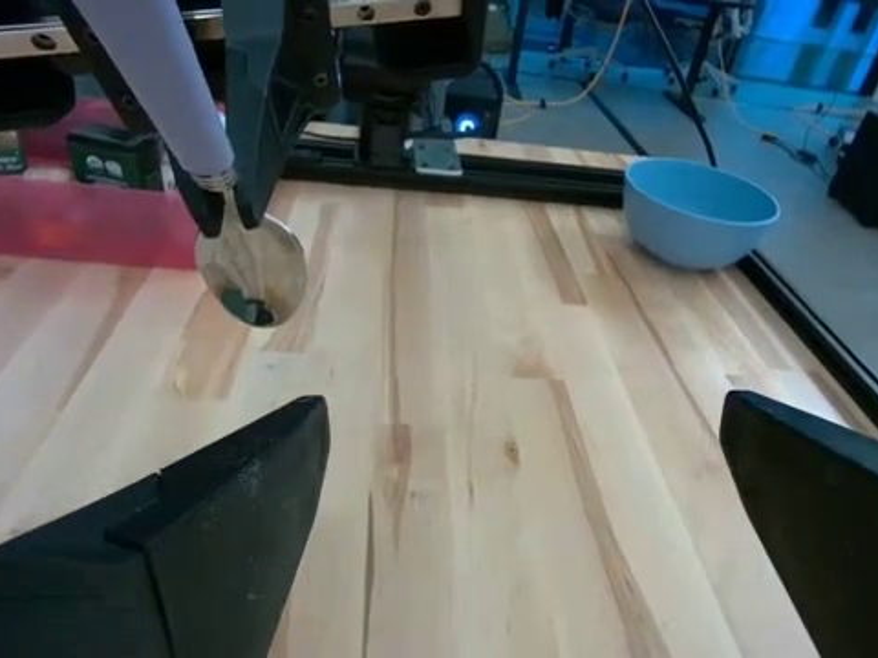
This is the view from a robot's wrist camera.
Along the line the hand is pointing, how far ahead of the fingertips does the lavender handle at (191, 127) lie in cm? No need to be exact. about 5 cm
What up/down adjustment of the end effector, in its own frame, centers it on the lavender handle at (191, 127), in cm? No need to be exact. up by 5 cm
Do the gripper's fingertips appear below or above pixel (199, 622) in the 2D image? above
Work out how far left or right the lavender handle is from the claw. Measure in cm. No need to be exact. left by 8 cm
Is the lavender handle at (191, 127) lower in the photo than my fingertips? no
